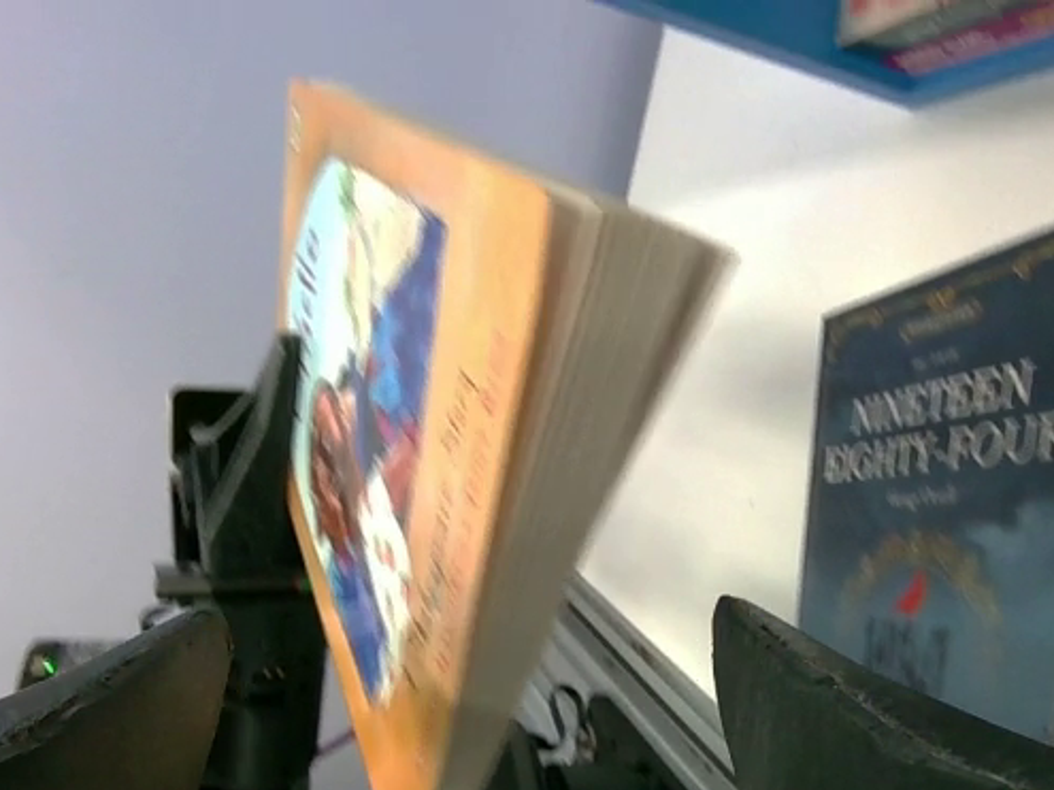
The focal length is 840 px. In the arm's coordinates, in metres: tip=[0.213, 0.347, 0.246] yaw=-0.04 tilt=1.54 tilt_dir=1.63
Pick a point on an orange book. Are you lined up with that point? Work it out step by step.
Orange book: at (495, 318)
Where the gripper would land if lowered straight down: (466, 625)
Offset right in the image: about 0.049 m
Offset up in the image: about 0.024 m
Image right, in the arm's axes = (cos(yaw), sin(yaw)) = (cos(-0.04), sin(-0.04)) = (0.999, -0.040)
Image up, in the arm's axes = (-sin(yaw), cos(yaw)) = (0.040, 0.999)
Move = offset right * image right + offset up * image up = 0.049 * (0.999, -0.040) + 0.024 * (0.040, 0.999) = (0.050, 0.022) m
Goal = tip + move = (0.213, 0.347) + (0.050, 0.022) = (0.263, 0.369) m
Distance to move = sqrt(0.050^2 + 0.022^2) = 0.055 m
Lined up (within 0.02 m)? 0.055 >= 0.02, so no
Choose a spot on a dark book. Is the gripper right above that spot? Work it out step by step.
Dark book: at (986, 533)
Where the gripper would land if lowered straight down: (466, 625)
Offset right in the image: about -0.037 m (as if seen from straight overhead; perspective puts the point's pixel right of the landing spot)
Offset up in the image: about 0.081 m
Image right, in the arm's axes = (cos(yaw), sin(yaw)) = (cos(-0.04), sin(-0.04)) = (0.999, -0.040)
Image up, in the arm's axes = (-sin(yaw), cos(yaw)) = (0.040, 0.999)
Move = offset right * image right + offset up * image up = -0.037 * (0.999, -0.040) + 0.081 * (0.040, 0.999) = (-0.034, 0.082) m
Goal = tip + move = (0.213, 0.347) + (-0.034, 0.082) = (0.179, 0.429) m
Distance to move = sqrt((-0.034)^2 + 0.082^2) = 0.089 m
Lined up (within 0.02 m)? 0.089 >= 0.02, so no
